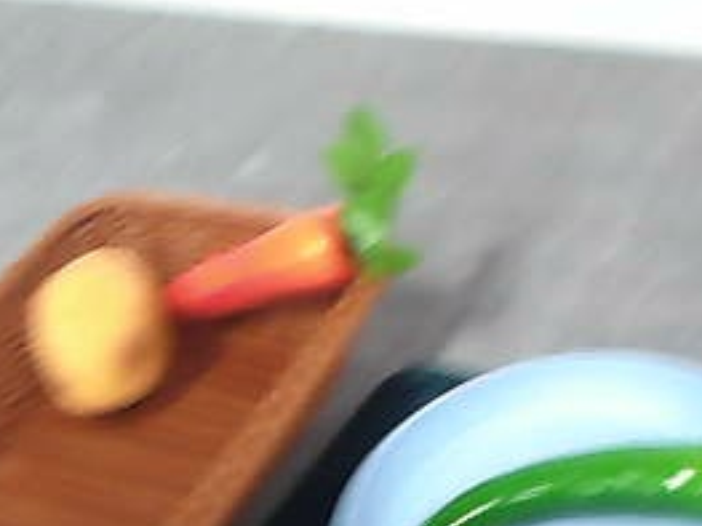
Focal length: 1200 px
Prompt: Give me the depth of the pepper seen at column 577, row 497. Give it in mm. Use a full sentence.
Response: Along the camera's viewing axis, the pepper seen at column 577, row 497 is 476 millimetres out.

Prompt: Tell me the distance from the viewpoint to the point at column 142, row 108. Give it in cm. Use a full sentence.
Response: The distance from the camera to the point at column 142, row 108 is 87.2 centimetres.

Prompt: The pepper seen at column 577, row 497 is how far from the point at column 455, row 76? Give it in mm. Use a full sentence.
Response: Measured point to point, the point at column 455, row 76 and the pepper seen at column 577, row 497 are 410 millimetres apart.

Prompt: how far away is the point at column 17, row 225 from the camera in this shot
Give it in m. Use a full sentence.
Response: The camera is separated from the point at column 17, row 225 by 0.778 metres.

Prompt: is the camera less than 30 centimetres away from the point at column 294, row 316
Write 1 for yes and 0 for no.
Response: 0

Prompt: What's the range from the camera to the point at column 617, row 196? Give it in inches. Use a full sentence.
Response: Along the camera's viewing axis, the point at column 617, row 196 is 26.7 inches out.

